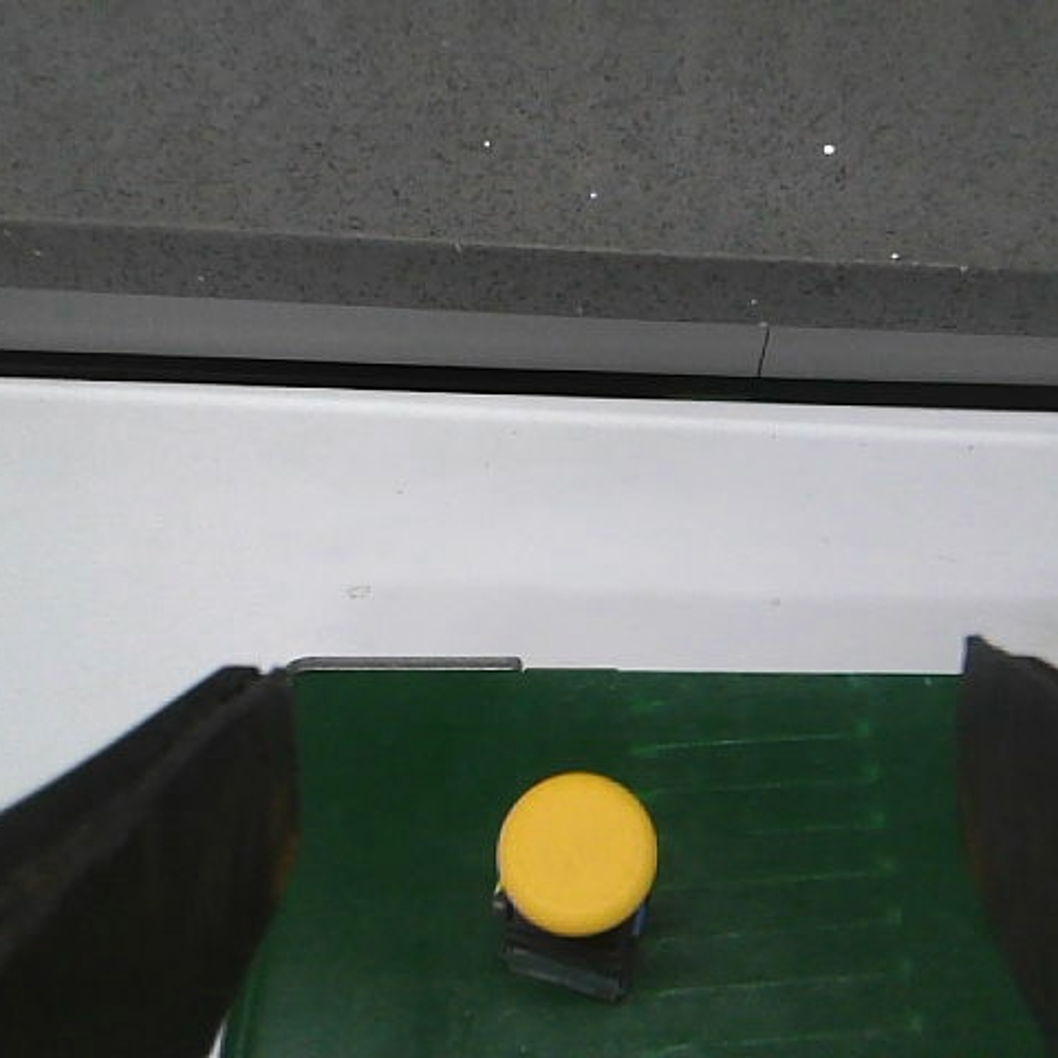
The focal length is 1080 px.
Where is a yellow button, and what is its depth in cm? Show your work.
Pixel: (580, 836)
Edges: (520, 912), (633, 798)
Span in pixels = sqrt((633 - 520)**2 + (912 - 798)**2) = 161 px
True span ~ 3.9 cm
Depth = focal length * true span / span in pixels = 1080 * 3.9 / 161 = 26.2 cm
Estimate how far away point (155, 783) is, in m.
0.08
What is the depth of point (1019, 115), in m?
0.53
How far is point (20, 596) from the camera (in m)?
0.46
